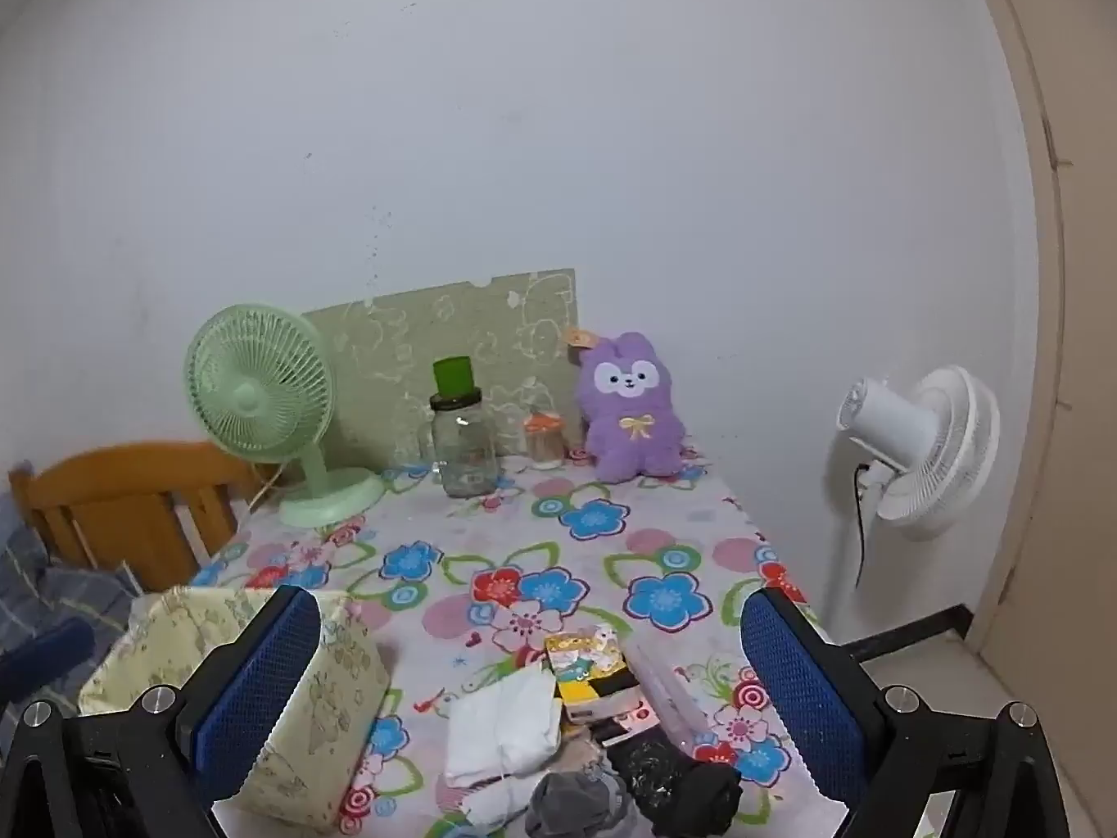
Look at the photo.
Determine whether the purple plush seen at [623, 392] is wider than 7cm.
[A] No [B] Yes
[B]
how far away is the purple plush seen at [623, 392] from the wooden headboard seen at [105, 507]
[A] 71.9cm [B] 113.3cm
[B]
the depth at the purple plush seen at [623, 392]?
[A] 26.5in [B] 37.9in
[A]
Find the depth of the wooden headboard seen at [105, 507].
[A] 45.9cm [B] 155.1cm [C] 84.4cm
[C]
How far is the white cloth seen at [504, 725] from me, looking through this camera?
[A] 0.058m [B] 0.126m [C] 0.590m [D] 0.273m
[D]
